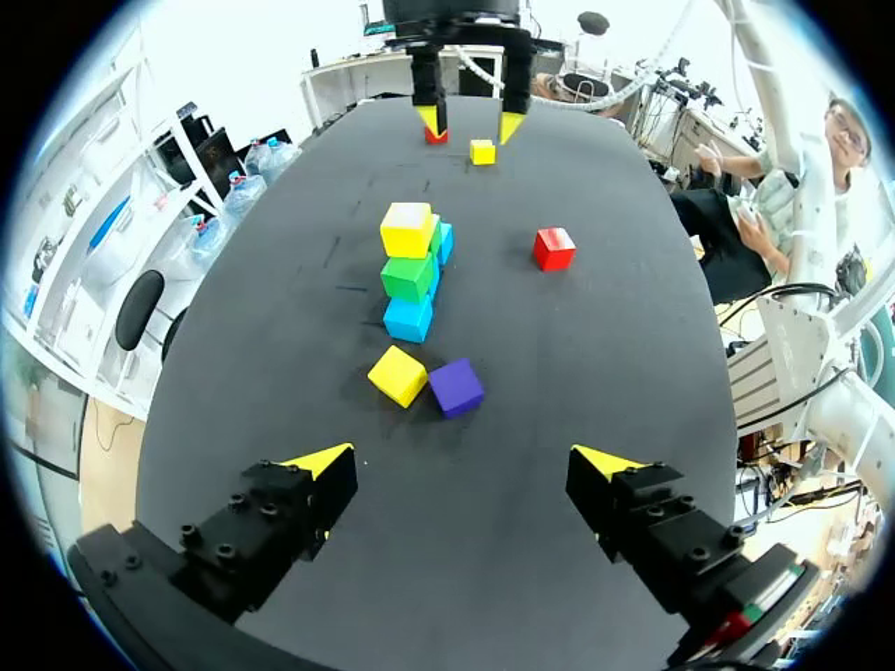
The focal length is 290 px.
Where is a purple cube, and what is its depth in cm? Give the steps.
Location: (457, 390)
Edges: (436, 398), (476, 378)
Size in pixels = sqrt((476 - 436)**2 + (398 - 378)**2) = 45 px
Physical size ~ 3.1 cm
Depth = focal length * physical size / size in pixels = 290 * 3.1 / 45 = 20.0 cm
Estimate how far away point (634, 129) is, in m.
1.708
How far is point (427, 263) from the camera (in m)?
0.214
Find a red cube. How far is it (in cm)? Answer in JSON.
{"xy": [554, 248], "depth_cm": 25.5}
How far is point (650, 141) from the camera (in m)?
1.738
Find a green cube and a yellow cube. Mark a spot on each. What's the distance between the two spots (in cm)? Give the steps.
Green cube: at (406, 276), depth ~ 20.5 cm
Yellow cube: at (399, 376), depth ~ 20.3 cm
Difference in the image plane ~ 7.2 cm
Depth difference = 20.5 - 20.3 = 0.2 cm
Total distance = sqrt(difference in the image plane**2 + depth difference**2) = sqrt(7.2**2 + 0.2**2) = 7.2 cm
